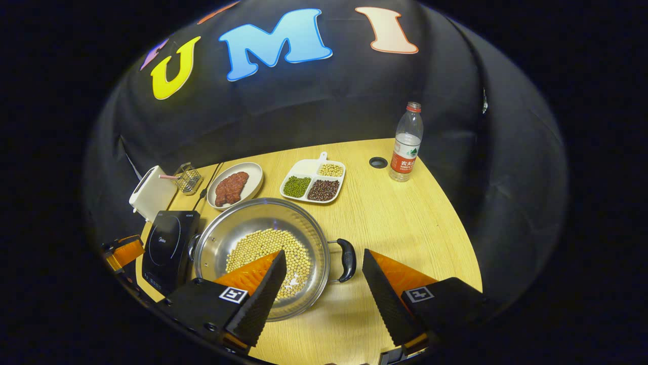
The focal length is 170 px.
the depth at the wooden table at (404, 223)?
30.9 centimetres
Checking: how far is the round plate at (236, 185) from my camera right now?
44.7 centimetres
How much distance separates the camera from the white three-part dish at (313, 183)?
41.7 centimetres
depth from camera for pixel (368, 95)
44.4 centimetres
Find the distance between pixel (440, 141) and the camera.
51.9 centimetres
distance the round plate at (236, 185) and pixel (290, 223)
25.8 centimetres
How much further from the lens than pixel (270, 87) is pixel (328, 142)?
17.2 centimetres
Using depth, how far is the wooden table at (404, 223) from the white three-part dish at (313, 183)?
24.8 centimetres
